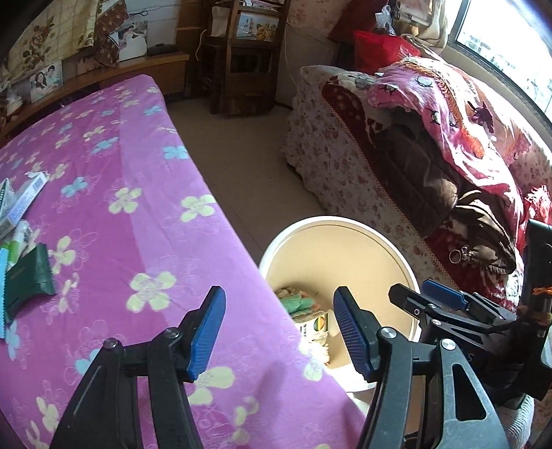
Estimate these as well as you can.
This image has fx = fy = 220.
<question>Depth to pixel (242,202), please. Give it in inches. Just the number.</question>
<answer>32.2</answer>
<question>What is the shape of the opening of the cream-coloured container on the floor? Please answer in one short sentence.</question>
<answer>The opening of the container is round.</answer>
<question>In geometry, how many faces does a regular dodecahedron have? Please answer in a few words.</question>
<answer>Twelve faces</answer>
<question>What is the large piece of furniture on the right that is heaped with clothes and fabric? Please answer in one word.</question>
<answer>Sofa</answer>
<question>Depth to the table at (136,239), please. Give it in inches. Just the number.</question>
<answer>6.5</answer>
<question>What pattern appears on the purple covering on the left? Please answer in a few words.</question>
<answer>A floral pattern</answer>
